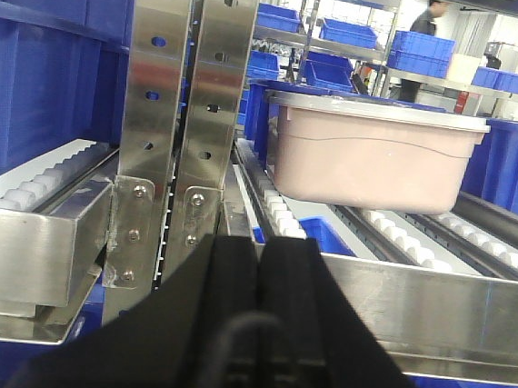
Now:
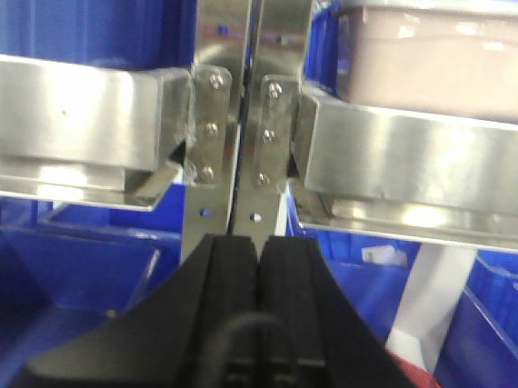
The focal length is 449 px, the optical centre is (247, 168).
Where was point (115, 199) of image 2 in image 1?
[24, 331]
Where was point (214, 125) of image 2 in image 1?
[136, 231]
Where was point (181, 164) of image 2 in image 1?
[101, 267]
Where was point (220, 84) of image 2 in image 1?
[143, 194]
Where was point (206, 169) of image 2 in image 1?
[127, 272]
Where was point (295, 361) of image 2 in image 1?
on the gripper
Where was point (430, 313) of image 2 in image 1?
hidden
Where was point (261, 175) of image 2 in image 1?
hidden
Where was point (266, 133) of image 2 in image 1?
[189, 238]
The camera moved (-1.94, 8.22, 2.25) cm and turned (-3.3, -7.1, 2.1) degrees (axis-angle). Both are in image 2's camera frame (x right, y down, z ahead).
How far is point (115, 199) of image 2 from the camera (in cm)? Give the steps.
In image 1: (24, 331)
Lens distortion: small
With the camera's turn undone = (24, 331) rotated by (3.3, 7.1, -2.1) degrees = (98, 301)
Disparity in y = 301 − 199 = 102 px
Pixels from centre = 301 − 168 = 133 px
Depth = (focal length × move down − pixels from centre × move ahead) ÷ disparity = (449 × 8.22 − 133 × 2.25) ÷ 102 = (3690.78 − 299.25) ÷ 102 = 3391.53 ÷ 102 = 33.3 cm
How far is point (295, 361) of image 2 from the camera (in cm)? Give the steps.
In image 1: it moves with the camera, so can't triangulate
Depth ≈ 7.1 cm
